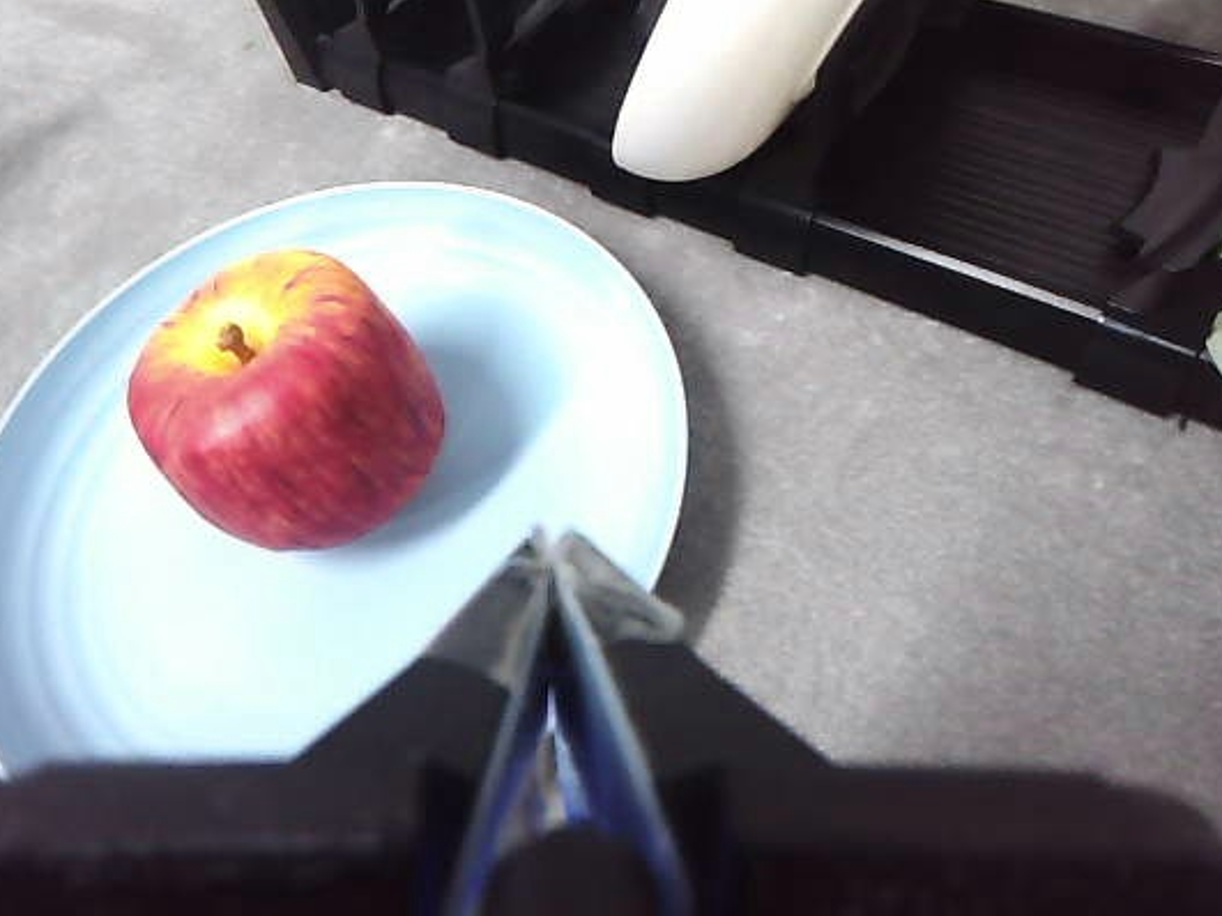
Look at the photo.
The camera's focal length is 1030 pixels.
Q: Need to know the nearer one: the apple or the plate at column 113, row 629.
A: the apple
Q: How wide do my fingers need to spread to hold the apple, in cm?
A: 6.4 cm
